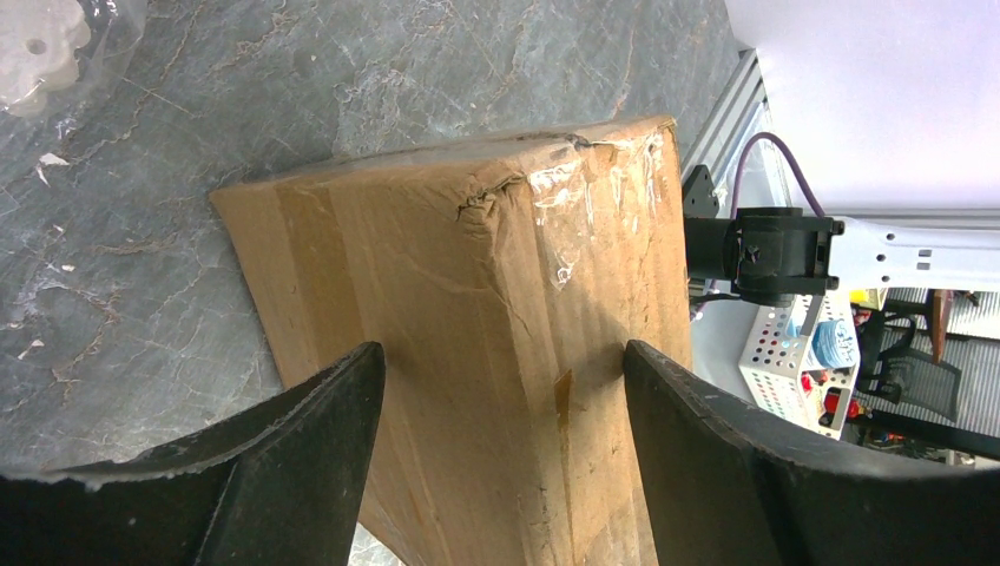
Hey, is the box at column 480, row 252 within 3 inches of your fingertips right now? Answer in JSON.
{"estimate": true}

